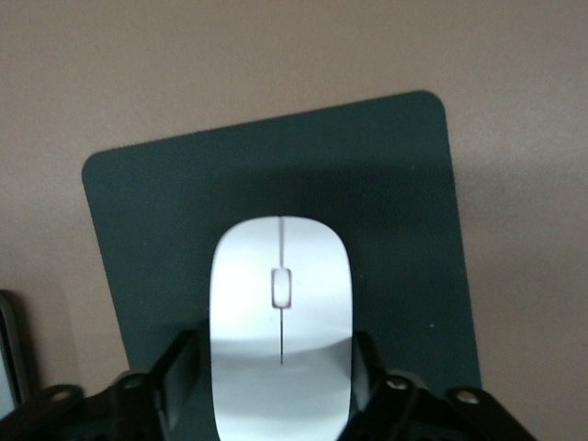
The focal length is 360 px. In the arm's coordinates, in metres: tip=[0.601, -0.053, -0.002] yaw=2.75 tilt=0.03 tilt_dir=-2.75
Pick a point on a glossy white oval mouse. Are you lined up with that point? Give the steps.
Glossy white oval mouse: pixel (282, 326)
Spot straight below the gripper: (274, 359)
Offset right in the picture ≈ 0.004 m
Offset up in the picture ≈ 0.023 m
Picture right, in the arm's axes = (cos(yaw), sin(yaw)) = (cos(2.75), sin(2.75)) = (-0.924, 0.382)
Picture up, in the arm's axes = (-sin(yaw), cos(yaw)) = (-0.382, -0.924)
Move = offset right × picture right + offset up × picture up = 0.004 × (-0.924, 0.382) + 0.023 × (-0.382, -0.924) = (-0.012, -0.020) m
New position = tip + move = (0.601, -0.053) + (-0.012, -0.020) = (0.589, -0.073) m
Distance to move = √((-0.012)² + (-0.020)²) = 0.023 m
Lined up (within 0.02 m)? 0.023 ≥ 0.02, so no
